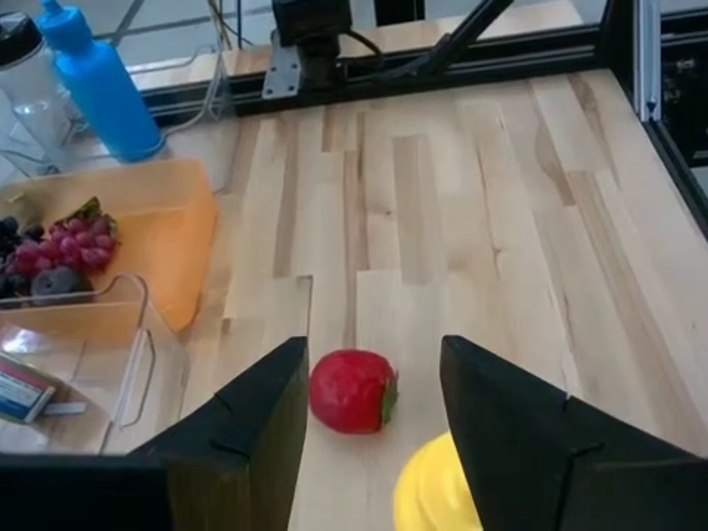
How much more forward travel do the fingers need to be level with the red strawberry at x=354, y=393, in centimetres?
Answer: 19.6 centimetres more.
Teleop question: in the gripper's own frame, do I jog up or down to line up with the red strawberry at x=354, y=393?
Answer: Go down.
